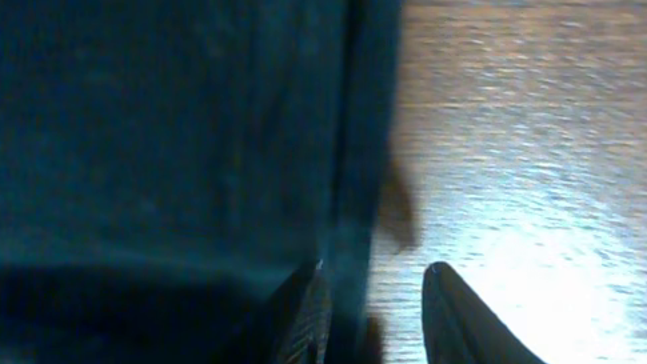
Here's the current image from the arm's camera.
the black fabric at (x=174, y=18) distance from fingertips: 0.073 m
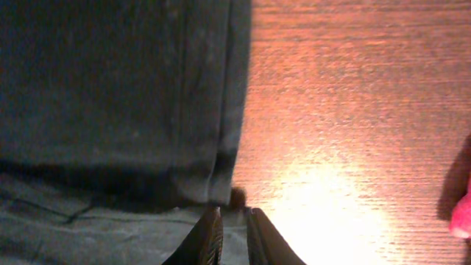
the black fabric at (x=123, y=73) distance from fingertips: 0.090 m
